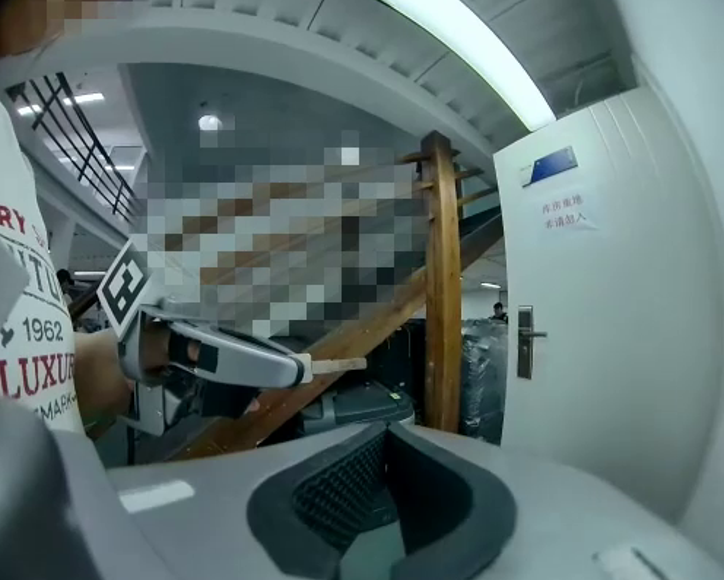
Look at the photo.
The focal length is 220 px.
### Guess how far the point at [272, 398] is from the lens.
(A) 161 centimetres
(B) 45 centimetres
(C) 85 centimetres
(C) 85 centimetres

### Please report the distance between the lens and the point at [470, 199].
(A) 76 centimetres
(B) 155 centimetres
(B) 155 centimetres

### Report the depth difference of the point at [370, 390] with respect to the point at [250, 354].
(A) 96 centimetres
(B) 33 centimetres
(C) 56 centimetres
(A) 96 centimetres

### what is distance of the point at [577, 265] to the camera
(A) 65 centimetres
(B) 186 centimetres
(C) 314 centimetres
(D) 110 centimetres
(A) 65 centimetres

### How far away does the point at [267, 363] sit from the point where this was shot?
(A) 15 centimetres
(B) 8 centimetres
(A) 15 centimetres

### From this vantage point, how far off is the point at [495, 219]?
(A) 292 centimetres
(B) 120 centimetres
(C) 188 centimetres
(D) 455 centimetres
(C) 188 centimetres

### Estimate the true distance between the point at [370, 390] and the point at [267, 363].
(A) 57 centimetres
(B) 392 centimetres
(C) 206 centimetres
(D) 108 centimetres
(D) 108 centimetres

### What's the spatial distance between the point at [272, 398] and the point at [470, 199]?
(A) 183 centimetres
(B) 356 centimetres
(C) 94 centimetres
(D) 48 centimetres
(A) 183 centimetres

